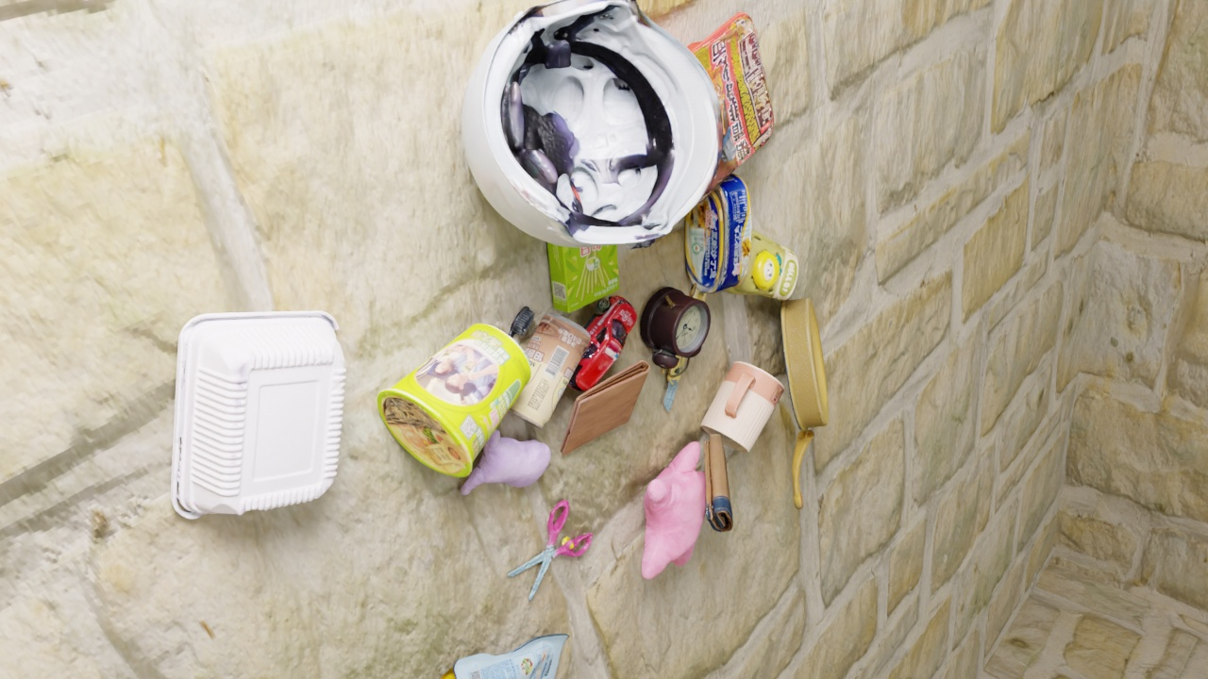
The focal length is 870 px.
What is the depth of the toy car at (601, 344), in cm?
98.9
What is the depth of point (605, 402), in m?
1.018
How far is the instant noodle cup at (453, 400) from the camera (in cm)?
83.4
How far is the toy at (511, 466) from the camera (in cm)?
95.1
